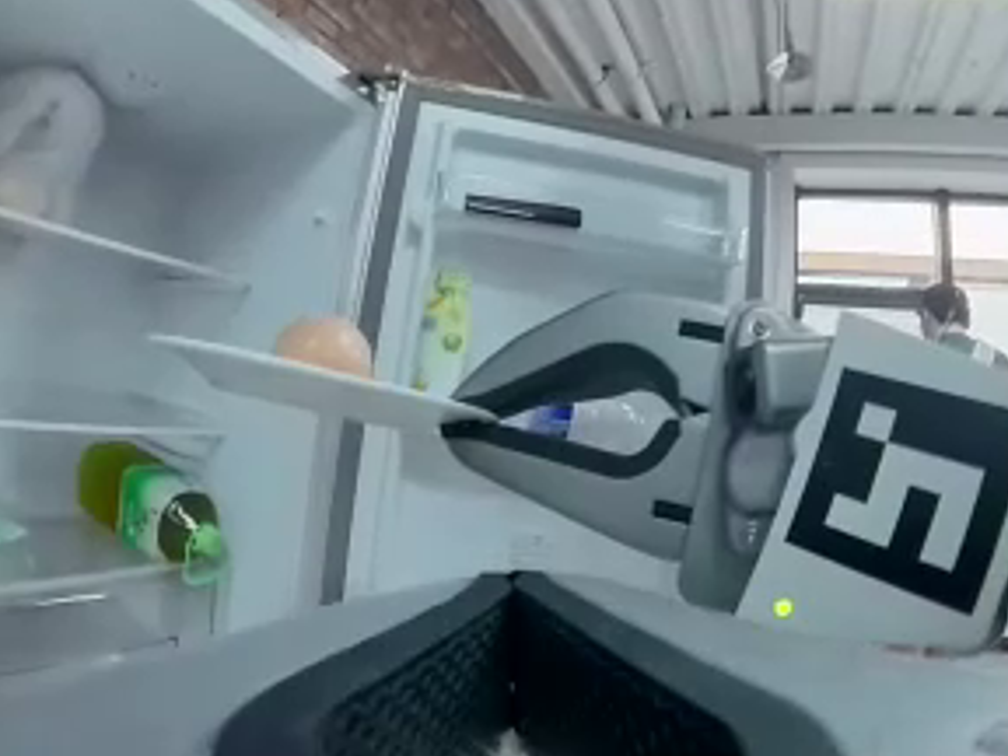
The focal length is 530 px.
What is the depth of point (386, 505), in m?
0.54
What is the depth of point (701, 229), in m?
0.63
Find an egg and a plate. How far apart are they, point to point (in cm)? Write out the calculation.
Egg: pixel (323, 341), depth: about 19.6 cm
Plate: pixel (355, 404), depth: about 19.1 cm
Gap across the image: about 2.7 cm
Depth gap = 19.6 - 19.1 = 0.5 cm
Distance = sqrt(gap across the image^2 + depth gap^2) = sqrt(2.7^2 + 0.5^2) = 2.7 cm
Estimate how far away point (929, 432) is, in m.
0.11
